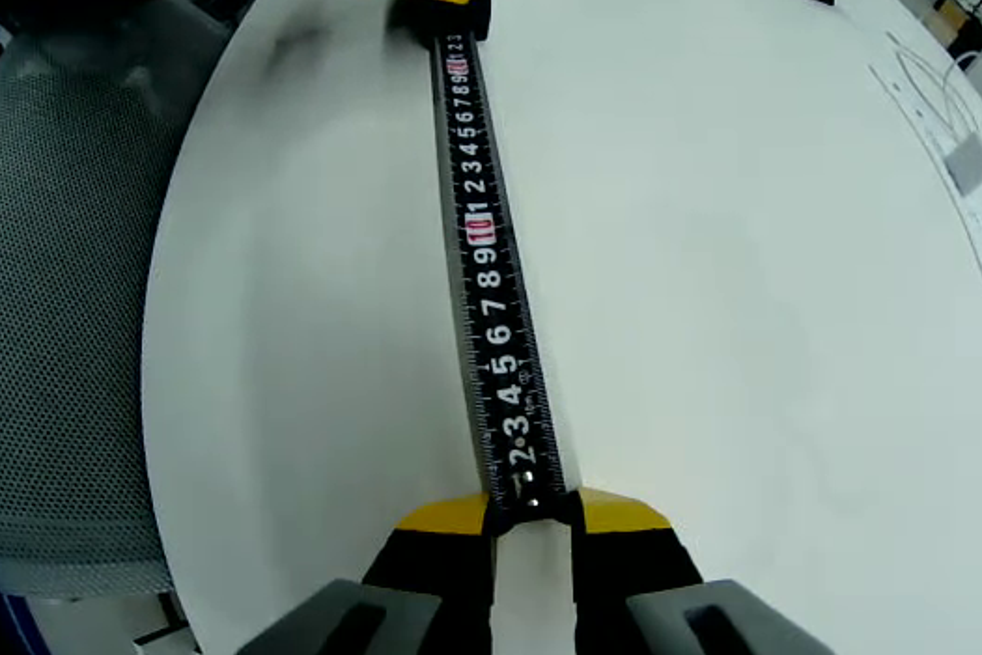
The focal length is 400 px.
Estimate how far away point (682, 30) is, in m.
0.201
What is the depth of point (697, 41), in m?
0.197
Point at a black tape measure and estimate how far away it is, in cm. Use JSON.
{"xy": [499, 353], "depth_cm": 12.4}
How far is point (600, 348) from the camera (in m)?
0.141
